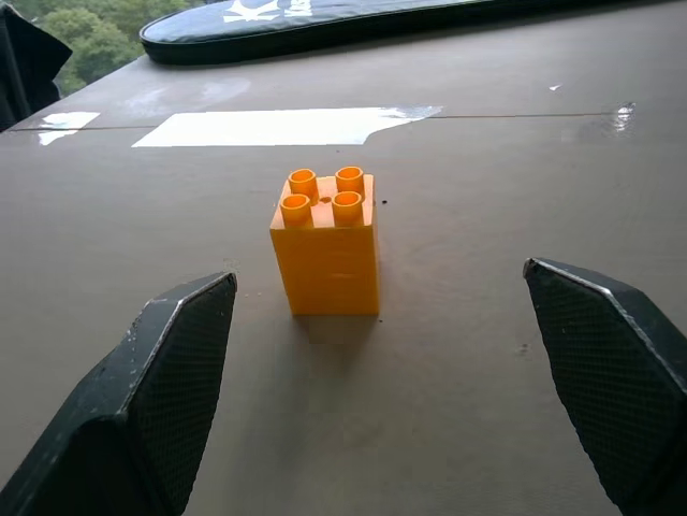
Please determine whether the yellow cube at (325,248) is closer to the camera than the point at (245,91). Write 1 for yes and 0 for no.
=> 1
